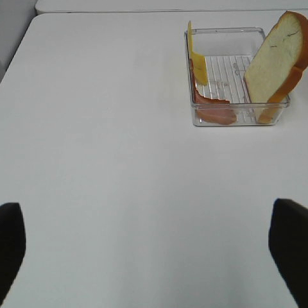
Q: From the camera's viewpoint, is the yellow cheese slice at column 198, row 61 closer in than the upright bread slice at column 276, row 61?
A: No
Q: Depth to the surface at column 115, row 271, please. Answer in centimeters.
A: 34.6 cm
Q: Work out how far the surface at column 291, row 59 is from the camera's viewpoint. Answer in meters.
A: 0.403 m
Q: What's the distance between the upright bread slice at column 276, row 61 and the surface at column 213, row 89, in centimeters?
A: 11.3 cm
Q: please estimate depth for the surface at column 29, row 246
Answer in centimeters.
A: 36.3 cm
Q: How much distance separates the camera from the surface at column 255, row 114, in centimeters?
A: 45.4 cm
